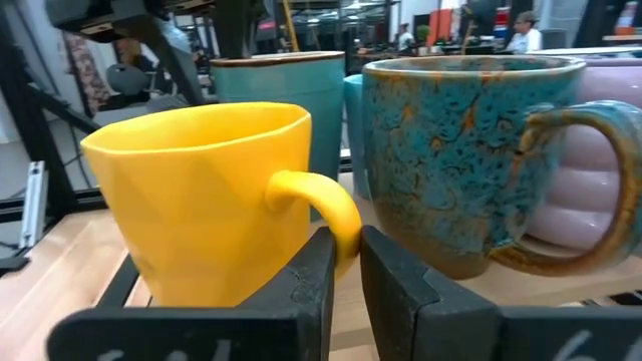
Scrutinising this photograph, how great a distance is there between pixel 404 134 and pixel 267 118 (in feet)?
0.219

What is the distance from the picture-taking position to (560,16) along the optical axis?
3.711 meters

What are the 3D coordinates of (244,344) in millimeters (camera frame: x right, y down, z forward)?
(-8, 18, 35)

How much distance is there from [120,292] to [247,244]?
6.8 cm

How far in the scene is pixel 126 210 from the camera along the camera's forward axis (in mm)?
106

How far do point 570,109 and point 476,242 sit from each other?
7.0cm

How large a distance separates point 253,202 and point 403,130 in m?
0.074

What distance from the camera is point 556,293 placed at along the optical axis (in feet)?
0.554

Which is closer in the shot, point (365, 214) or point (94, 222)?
point (365, 214)

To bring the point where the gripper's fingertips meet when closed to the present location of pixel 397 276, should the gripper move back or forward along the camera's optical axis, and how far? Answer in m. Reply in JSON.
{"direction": "back", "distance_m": 0.039}

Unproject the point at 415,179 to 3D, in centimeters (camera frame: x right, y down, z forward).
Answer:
(4.4, -0.1, 14.7)

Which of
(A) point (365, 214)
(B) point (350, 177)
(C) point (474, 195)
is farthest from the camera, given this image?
(B) point (350, 177)

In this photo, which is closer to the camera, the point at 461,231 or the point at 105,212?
the point at 461,231

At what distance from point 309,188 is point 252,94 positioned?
0.118m

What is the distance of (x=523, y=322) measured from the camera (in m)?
0.034

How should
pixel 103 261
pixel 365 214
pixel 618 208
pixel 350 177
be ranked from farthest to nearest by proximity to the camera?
pixel 103 261, pixel 350 177, pixel 365 214, pixel 618 208

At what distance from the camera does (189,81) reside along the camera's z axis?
0.243 meters

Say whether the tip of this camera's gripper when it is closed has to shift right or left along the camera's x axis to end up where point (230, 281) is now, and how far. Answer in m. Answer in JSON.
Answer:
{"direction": "left", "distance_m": 0.043}

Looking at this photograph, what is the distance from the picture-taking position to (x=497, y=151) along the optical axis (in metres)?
0.129

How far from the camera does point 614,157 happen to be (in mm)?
169

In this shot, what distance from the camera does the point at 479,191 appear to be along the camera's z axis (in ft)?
0.451

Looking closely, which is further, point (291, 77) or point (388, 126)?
point (291, 77)

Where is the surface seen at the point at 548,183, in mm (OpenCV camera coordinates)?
(105, 1, 147)

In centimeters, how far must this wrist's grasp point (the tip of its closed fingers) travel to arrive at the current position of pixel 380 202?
7.0

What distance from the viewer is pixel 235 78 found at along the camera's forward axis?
0.200 m

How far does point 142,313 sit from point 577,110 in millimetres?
133

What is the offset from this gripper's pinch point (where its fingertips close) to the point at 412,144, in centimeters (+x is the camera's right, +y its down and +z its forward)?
(3.1, -3.5, 3.2)
